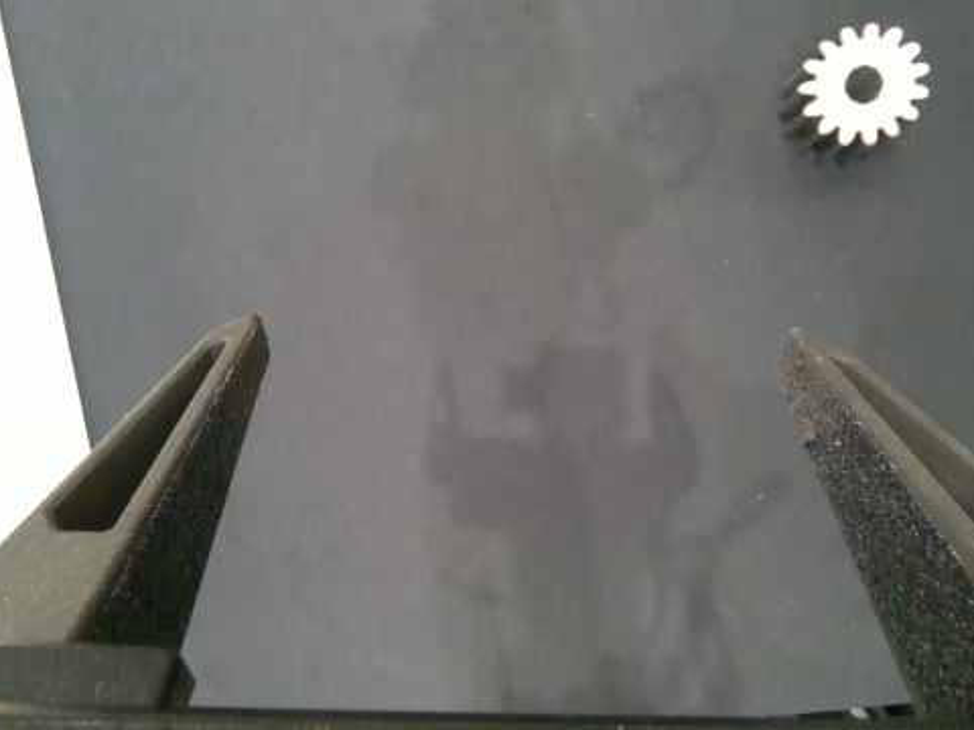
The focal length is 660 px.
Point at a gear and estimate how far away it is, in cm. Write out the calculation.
Location: (855, 92)
Opposite edges: (816, 59), (900, 126)
Size in pixels = √((900 - 816)² + (126 - 59)²) = 107 px
True size ≈ 4.5 cm
Depth = focal length · true size / size in pixels = 660 · 4.5 / 107 = 27.8 cm
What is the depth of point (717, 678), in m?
0.328
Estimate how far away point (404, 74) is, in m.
0.333
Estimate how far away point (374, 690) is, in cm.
35.4
